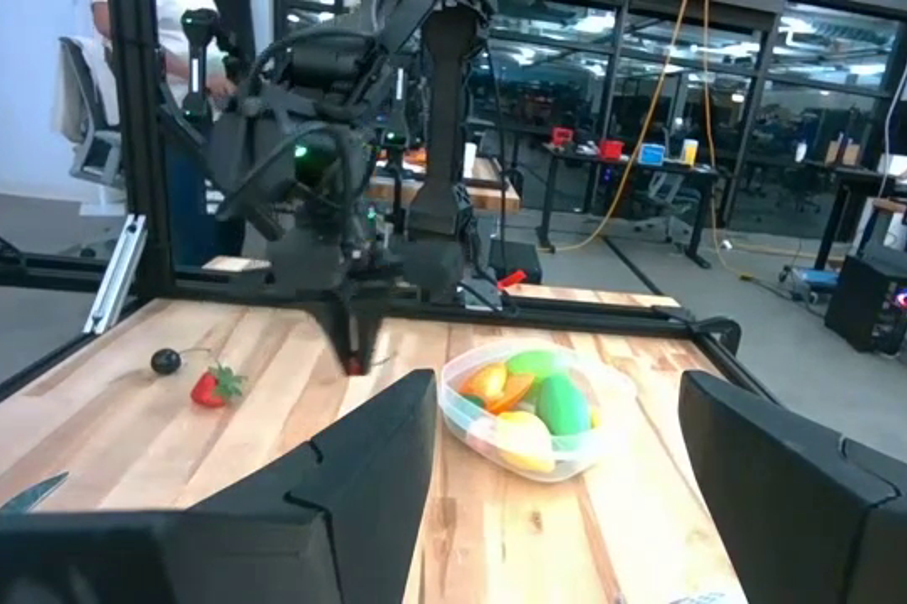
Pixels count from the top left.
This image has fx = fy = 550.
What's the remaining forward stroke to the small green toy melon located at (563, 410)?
That'd be 30.9 cm.

